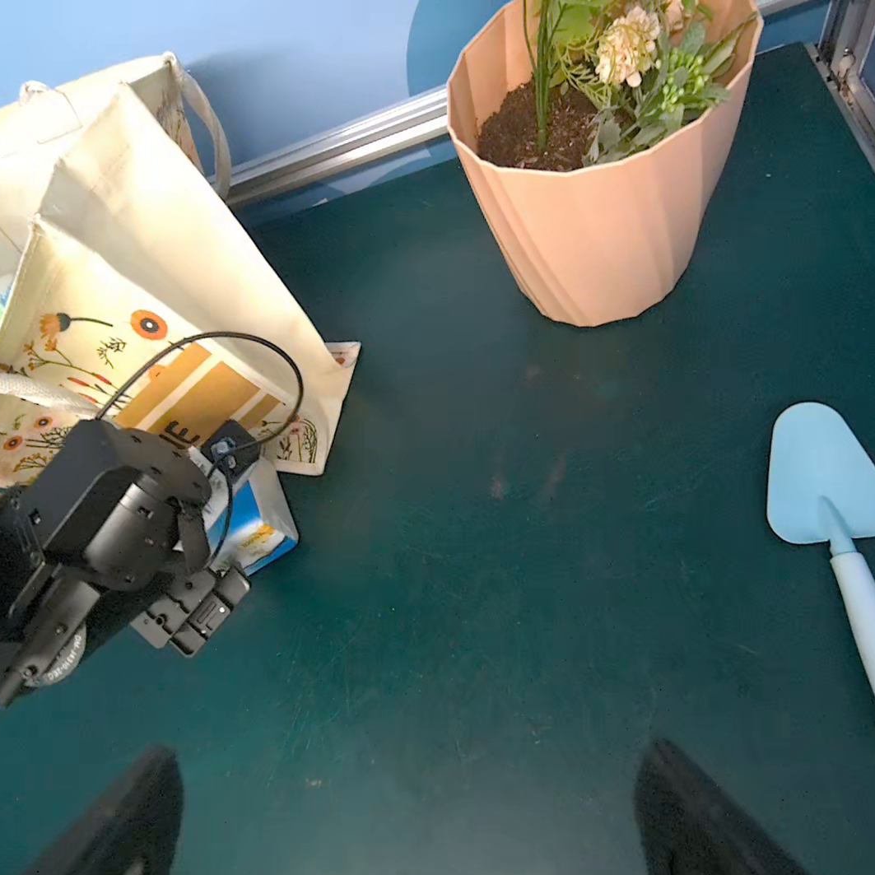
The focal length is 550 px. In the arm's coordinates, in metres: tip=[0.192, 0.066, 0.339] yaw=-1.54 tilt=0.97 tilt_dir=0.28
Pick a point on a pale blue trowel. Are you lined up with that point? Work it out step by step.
Pale blue trowel: at (837, 504)
Where the gripper would land if lowered straight down: (565, 770)
Error right in the picture ~ 0.197 m
Error up in the picture ~ 0.151 m
Picture right, in the arm's axes = (cos(yaw), sin(yaw)) = (cos(-1.54), sin(-1.54)) = (0.031, -1.000)
Picture up, in the arm's axes = (-sin(yaw), cos(yaw)) = (1.000, 0.031)
Move = error right * picture right + error up * picture up = 0.197 * (0.031, -1.000) + 0.151 * (1.000, 0.031) = (0.157, -0.192) m
New position = tip + move = (0.192, 0.066) + (0.157, -0.192) = (0.349, -0.126) m
Distance to move = sqrt(0.157**2 + (-0.192)**2) = 0.248 m
Lined up (within 0.02 m)? 0.248 >= 0.02, so no
